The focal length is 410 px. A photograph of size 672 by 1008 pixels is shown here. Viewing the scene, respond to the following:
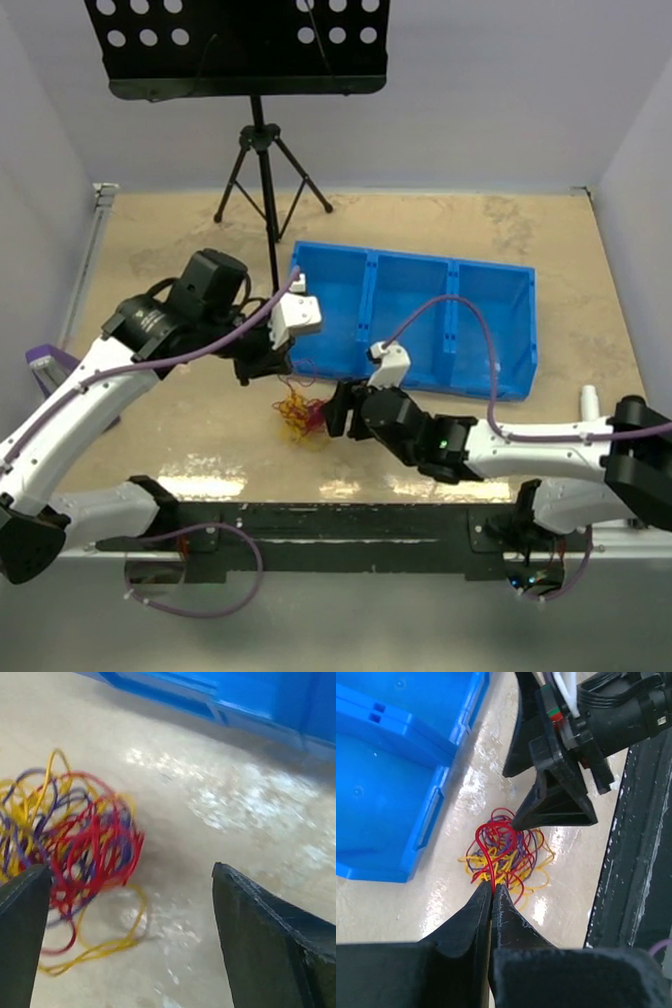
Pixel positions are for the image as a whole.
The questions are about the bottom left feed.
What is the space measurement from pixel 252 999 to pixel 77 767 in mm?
194

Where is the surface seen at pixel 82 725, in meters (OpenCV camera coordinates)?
(-0.057, -0.075, 0.259)

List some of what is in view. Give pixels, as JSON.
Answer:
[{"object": "cables", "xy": [42, 834]}]

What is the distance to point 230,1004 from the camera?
211mm

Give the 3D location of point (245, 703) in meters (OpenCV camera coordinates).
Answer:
(0.031, -0.055, 0.165)

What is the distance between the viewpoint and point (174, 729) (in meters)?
0.235

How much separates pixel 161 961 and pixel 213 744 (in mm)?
123

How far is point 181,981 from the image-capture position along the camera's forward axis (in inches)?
8.71

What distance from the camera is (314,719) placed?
0.151 m

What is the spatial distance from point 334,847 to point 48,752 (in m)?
0.184

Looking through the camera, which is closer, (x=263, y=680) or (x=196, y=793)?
(x=263, y=680)

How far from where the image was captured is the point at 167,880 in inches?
9.01

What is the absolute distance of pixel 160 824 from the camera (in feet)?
0.766

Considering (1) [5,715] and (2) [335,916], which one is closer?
(2) [335,916]

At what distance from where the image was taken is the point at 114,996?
0.768ft

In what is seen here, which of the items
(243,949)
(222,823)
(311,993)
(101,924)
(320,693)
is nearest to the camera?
(311,993)

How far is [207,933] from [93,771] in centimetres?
12.0

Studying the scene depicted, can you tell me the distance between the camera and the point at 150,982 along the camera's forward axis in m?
0.227
